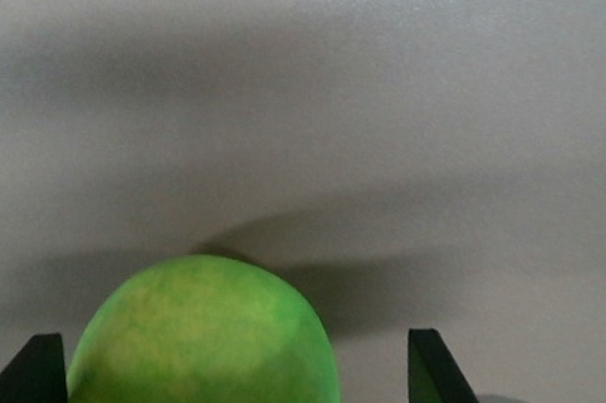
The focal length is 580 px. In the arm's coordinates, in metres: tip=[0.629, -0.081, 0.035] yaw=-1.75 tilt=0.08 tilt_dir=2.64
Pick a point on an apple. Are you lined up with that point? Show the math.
Apple: at (196, 376)
Spot straight below the gripper: (238, 342)
Gap right in the image ≈ -0.010 m
Gap up in the image ≈ 0.002 m
Image right, in the arm's axes = (cos(yaw), sin(yaw)) = (cos(-1.75), sin(-1.75)) = (-0.178, -0.984)
Image up, in the arm's axes = (-sin(yaw), cos(yaw)) = (0.984, -0.178)
Move = gap right × image right + gap up × image up = -0.010 × (-0.178, -0.984) + 0.002 × (0.984, -0.178) = (0.004, 0.009) m
Goal = tip + move = (0.629, -0.081) + (0.004, 0.009) = (0.633, -0.072) m
Distance to move = √(0.004² + 0.009²) = 0.010 m
Lined up (within 0.02 m)? 0.010 < 0.02, so yes
